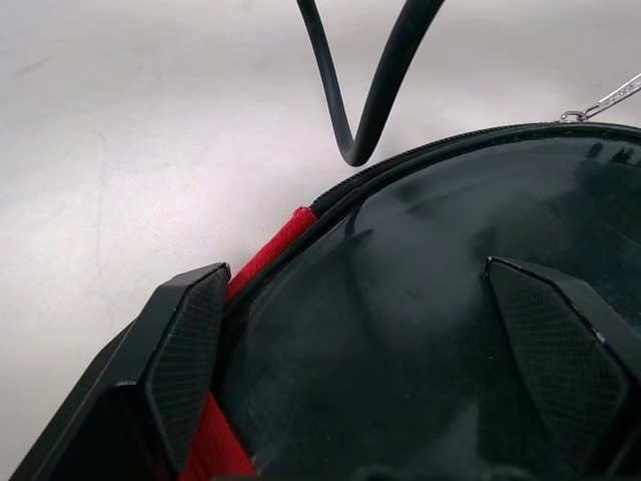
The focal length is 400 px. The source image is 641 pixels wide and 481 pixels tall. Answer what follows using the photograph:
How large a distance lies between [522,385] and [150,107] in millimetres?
158

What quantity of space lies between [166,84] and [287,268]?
0.111 meters

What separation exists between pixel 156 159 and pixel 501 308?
0.120 metres

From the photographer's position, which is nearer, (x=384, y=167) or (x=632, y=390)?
(x=632, y=390)

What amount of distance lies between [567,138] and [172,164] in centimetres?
13.3

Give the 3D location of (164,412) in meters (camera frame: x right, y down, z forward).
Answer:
(-0.024, 0.027, 0.062)

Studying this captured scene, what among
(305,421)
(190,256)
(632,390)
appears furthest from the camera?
(190,256)

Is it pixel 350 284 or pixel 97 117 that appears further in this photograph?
pixel 97 117

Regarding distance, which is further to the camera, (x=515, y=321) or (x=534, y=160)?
(x=534, y=160)

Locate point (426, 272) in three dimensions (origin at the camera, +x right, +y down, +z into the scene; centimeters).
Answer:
(2.9, 0.8, 10.5)

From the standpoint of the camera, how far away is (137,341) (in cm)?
6.3

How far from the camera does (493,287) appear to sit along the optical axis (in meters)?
0.098

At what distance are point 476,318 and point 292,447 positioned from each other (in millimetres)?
54

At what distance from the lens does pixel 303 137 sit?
0.145 meters

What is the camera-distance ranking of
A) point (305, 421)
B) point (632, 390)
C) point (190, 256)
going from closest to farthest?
point (632, 390), point (305, 421), point (190, 256)

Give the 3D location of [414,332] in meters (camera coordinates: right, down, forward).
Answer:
(0.024, 0.023, 0.097)

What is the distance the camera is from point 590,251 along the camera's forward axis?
0.362 ft

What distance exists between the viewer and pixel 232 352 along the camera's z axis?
92 mm

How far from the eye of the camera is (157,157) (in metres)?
0.141

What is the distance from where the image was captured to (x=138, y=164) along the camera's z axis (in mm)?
140

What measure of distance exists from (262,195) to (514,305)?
3.19 inches

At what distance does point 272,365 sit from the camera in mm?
89

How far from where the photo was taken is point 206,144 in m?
0.145
